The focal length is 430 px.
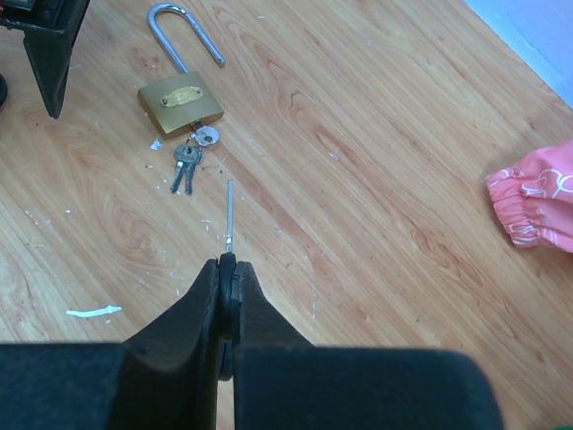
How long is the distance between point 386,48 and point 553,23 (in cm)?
24.1

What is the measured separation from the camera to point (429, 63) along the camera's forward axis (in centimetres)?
50.5

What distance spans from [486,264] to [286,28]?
1.004 feet

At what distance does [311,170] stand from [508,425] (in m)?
0.266

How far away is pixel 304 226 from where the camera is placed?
35.5 cm

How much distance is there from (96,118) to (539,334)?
43.5 cm

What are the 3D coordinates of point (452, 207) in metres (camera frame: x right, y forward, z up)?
(0.161, 0.430, 0.007)

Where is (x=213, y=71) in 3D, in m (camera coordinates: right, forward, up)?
(-0.067, 0.379, 0.130)

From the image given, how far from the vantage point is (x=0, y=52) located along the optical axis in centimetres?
30.7

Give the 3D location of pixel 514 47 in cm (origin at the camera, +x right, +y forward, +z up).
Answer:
(30.1, 58.9, 22.2)

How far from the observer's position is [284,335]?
8.3 cm

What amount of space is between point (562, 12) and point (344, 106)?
336 mm

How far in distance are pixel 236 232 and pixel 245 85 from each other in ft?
0.476

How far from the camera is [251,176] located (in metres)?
0.354

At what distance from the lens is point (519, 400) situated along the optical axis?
374 mm

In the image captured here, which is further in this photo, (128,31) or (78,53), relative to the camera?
(128,31)

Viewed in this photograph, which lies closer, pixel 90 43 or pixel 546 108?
pixel 90 43

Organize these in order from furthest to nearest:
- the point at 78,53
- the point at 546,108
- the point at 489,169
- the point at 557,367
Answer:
1. the point at 546,108
2. the point at 489,169
3. the point at 557,367
4. the point at 78,53

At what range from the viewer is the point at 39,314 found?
0.833ft

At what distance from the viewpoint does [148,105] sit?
0.325m

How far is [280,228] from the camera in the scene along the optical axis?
34.6 cm

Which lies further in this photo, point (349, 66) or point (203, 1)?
point (349, 66)

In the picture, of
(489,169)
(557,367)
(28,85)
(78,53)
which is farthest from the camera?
(489,169)
